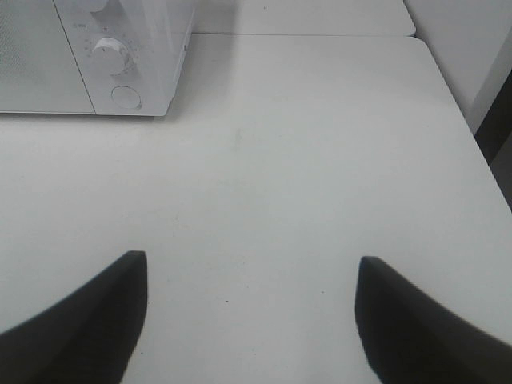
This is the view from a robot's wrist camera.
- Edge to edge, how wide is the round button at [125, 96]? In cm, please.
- About 3.5 cm
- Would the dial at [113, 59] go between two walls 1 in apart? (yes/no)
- No
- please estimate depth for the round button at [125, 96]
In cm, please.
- About 50.1 cm
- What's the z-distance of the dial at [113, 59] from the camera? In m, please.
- About 0.446 m
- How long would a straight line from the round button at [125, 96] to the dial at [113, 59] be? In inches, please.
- About 2.5 in
